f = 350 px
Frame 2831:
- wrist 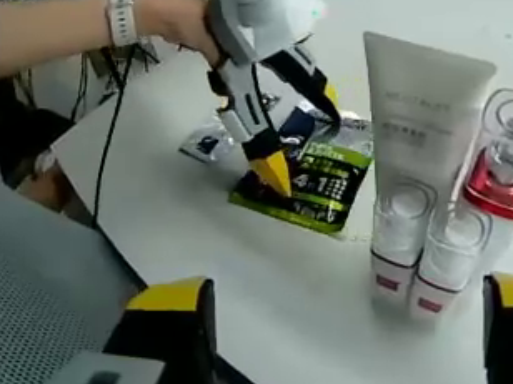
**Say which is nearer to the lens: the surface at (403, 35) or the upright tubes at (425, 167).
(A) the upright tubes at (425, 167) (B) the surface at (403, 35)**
A

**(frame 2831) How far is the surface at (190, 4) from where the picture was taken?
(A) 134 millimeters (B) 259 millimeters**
B

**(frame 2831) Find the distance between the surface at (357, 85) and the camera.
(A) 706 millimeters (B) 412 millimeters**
B

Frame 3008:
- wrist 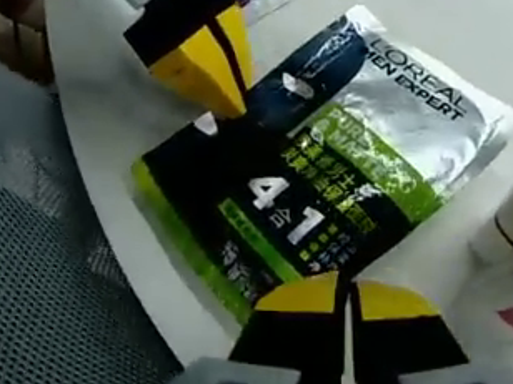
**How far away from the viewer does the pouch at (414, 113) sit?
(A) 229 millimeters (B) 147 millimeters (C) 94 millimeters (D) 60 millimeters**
B

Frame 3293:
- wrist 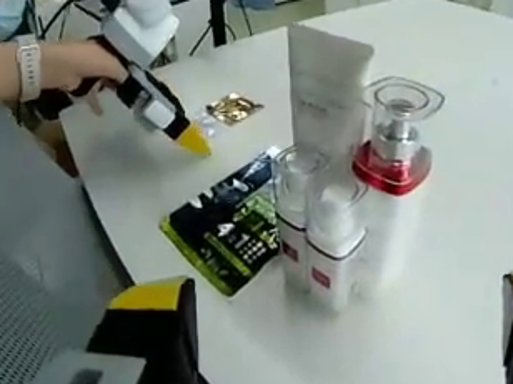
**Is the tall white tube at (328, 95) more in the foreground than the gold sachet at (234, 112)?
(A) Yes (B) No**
A

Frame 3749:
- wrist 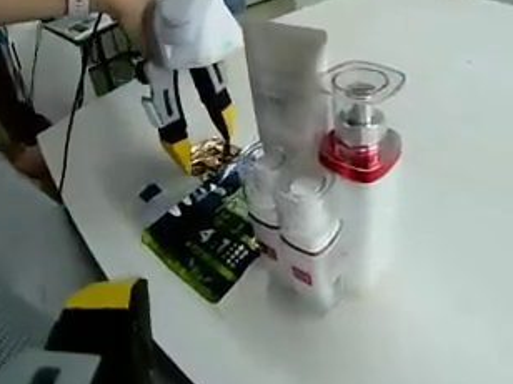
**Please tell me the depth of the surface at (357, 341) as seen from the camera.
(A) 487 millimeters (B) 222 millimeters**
B

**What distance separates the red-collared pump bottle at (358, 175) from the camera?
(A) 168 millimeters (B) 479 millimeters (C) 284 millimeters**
A

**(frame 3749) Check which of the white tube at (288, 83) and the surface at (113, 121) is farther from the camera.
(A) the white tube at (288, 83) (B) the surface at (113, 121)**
B

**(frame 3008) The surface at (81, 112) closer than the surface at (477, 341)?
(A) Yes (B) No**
B

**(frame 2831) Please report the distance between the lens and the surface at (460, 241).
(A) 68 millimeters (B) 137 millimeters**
B

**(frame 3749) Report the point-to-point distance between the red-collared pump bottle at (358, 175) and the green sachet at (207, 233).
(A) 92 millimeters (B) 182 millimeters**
B

